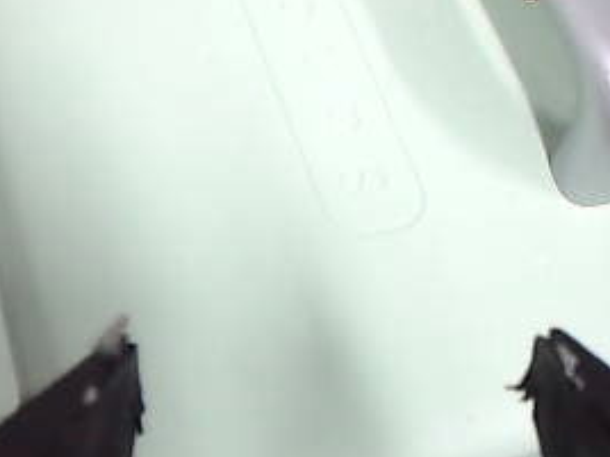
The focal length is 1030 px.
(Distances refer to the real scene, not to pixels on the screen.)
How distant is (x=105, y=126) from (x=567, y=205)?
11.6 centimetres

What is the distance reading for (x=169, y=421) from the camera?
214mm

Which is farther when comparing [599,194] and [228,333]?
[599,194]

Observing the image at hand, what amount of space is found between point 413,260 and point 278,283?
1.30 inches

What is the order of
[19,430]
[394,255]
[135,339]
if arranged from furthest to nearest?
1. [394,255]
2. [135,339]
3. [19,430]

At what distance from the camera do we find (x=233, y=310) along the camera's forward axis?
22.7 cm

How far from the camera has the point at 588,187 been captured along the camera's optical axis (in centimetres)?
25.6

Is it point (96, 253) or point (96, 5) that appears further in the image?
point (96, 5)

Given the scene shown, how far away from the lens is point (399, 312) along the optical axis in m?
0.24

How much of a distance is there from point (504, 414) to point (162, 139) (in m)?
0.10

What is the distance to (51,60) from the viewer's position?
9.59 inches

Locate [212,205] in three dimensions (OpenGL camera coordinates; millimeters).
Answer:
(-21, 5, -236)

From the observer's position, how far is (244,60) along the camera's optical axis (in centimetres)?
25.6

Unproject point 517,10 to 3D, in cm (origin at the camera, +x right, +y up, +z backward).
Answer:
(5.8, 6.0, -27.6)

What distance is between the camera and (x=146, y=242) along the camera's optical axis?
229mm

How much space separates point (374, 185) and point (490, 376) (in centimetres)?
5.2

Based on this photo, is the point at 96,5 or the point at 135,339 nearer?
the point at 135,339

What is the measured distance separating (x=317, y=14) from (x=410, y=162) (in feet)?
0.16

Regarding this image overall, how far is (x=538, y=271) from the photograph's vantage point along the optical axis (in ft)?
0.82

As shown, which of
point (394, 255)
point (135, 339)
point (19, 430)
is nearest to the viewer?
point (19, 430)

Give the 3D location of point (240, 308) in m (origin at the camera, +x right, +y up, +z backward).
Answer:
(-0.014, -0.017, -0.227)

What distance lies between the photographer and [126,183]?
0.23 m

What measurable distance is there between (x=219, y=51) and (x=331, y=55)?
0.095 ft
